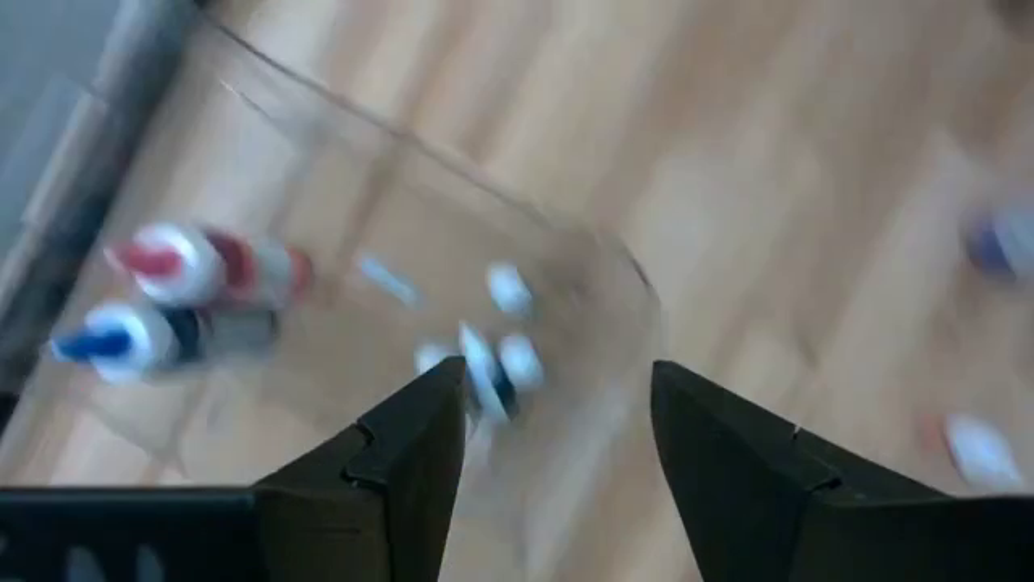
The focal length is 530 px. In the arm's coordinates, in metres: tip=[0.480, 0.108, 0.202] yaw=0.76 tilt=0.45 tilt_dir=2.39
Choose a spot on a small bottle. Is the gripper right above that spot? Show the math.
Small bottle: pixel (196, 265)
Spot straight below the gripper: (549, 362)
Gap right in the image ≈ -0.141 m
Gap up in the image ≈ 0.040 m
Image right, in the arm's axes = (cos(yaw), sin(yaw)) = (cos(0.76), sin(0.76)) = (0.725, 0.689)
Image up, in the arm's axes = (-sin(yaw), cos(yaw)) = (-0.689, 0.725)
Move = gap right · image right + gap up · image up = -0.141 · (0.725, 0.689) + 0.040 · (-0.689, 0.725) = (-0.130, -0.068) m
Goal = tip + move = (0.480, 0.108) + (-0.130, -0.068) = (0.350, 0.040) m
Distance to move = √((-0.130)² + (-0.068)²) = 0.147 m
Lined up (within 0.02 m)? 0.147 ≥ 0.02, so no
